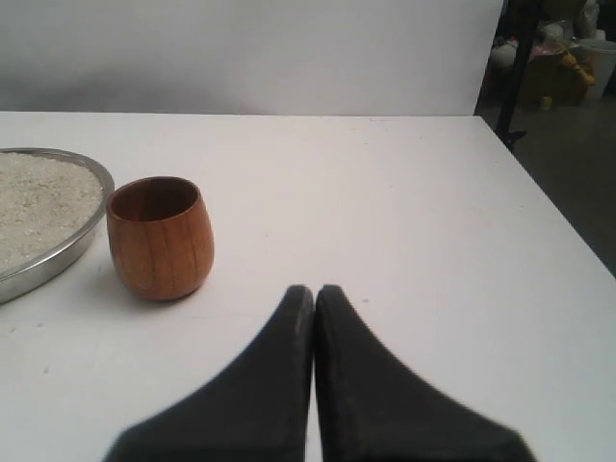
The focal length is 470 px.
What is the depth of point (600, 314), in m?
0.376
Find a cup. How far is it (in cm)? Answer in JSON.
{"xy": [159, 237], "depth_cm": 32.5}
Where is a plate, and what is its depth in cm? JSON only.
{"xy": [53, 265], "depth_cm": 36.4}
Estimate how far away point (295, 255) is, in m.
0.425
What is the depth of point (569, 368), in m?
0.331
